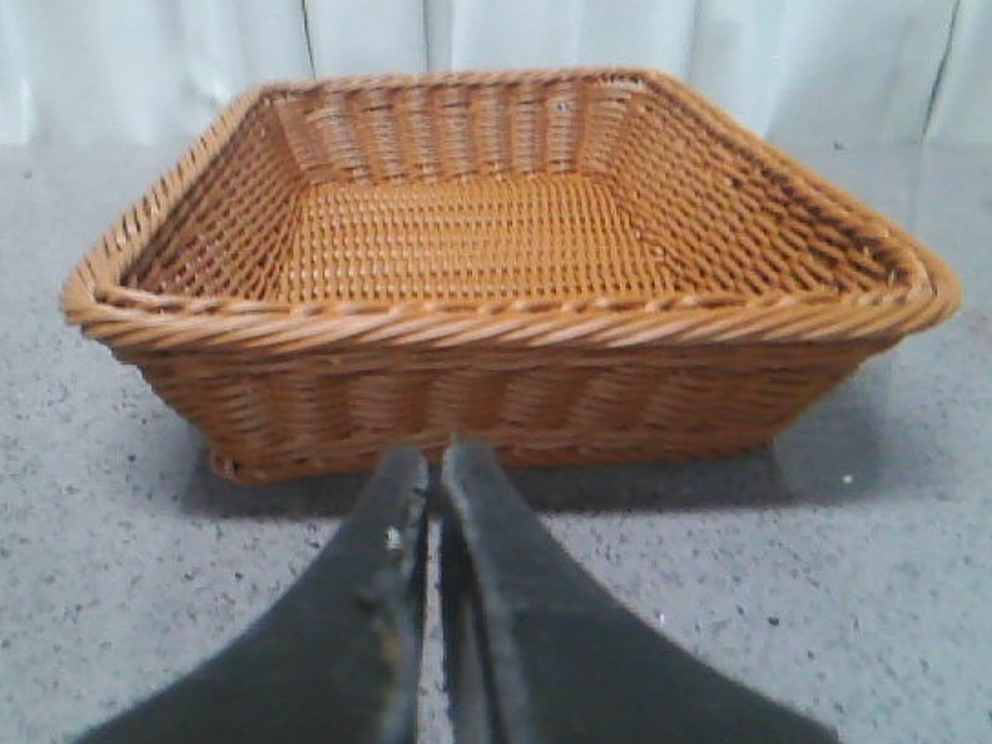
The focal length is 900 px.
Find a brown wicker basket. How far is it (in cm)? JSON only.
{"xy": [502, 325], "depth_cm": 21.9}
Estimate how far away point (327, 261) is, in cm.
41.2
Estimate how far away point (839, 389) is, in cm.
32.1
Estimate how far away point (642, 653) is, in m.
0.065
